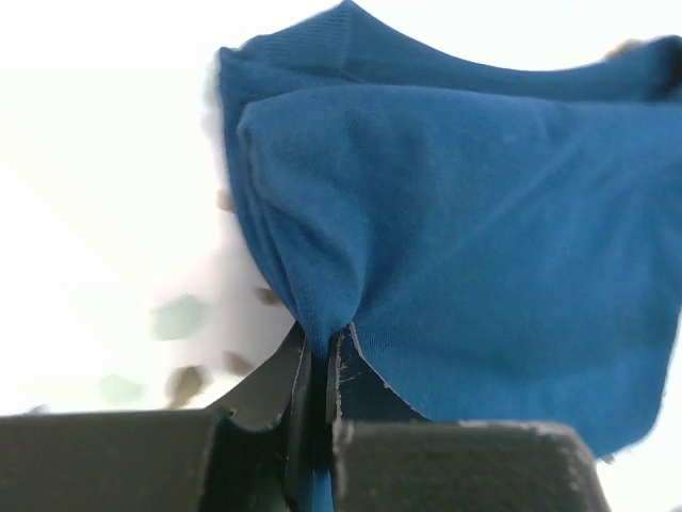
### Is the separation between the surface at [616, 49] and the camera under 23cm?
yes

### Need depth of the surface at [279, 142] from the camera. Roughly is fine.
12cm

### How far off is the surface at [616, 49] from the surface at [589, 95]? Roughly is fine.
2cm

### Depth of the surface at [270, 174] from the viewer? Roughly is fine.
12cm

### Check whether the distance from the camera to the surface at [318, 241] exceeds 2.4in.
yes

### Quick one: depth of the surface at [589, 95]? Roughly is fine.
16cm

